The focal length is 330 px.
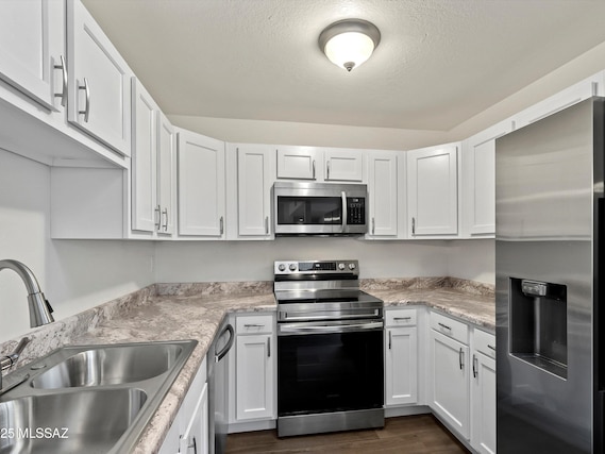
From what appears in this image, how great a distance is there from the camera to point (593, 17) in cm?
157

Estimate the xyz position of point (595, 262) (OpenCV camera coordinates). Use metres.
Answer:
(0.99, 0.12, 1.09)

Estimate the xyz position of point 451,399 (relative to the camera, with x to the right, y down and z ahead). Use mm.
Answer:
(1013, 1169, 2232)

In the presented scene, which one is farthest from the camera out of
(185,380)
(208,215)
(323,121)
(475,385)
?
(323,121)

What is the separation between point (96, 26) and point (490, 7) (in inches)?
65.1

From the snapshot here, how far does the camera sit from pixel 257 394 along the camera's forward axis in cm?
236

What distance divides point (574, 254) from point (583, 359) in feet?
1.21

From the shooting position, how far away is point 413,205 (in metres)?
2.80

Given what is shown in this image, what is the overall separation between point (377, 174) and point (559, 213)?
1.68 m

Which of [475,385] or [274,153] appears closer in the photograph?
[475,385]

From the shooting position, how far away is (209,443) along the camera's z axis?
162 centimetres

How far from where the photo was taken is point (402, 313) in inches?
98.5

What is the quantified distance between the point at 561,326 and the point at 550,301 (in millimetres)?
106

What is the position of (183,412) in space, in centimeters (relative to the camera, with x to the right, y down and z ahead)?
(-39, 61, 112)

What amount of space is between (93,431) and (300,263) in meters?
2.03

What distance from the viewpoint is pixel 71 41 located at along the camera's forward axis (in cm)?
102

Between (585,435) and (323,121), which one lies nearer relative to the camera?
(585,435)

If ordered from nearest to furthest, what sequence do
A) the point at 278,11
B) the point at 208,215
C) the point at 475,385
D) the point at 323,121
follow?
the point at 278,11 → the point at 475,385 → the point at 208,215 → the point at 323,121

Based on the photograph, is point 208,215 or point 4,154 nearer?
point 4,154

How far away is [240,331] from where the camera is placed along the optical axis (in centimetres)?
236

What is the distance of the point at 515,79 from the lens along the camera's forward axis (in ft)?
7.25

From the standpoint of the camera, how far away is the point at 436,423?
2473mm

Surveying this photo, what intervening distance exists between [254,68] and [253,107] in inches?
25.6
